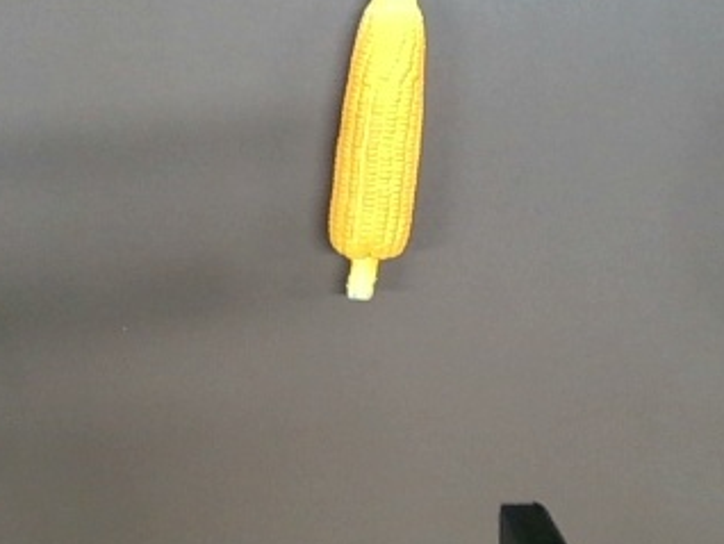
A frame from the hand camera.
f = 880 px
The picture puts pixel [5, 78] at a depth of five hundred thirty-eight millimetres.
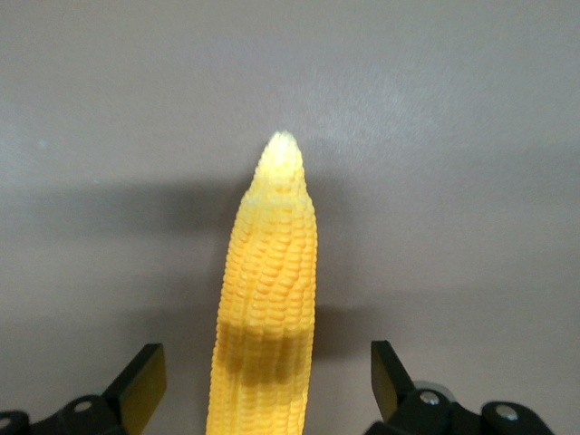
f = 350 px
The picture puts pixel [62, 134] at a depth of one hundred eighty-one millimetres.
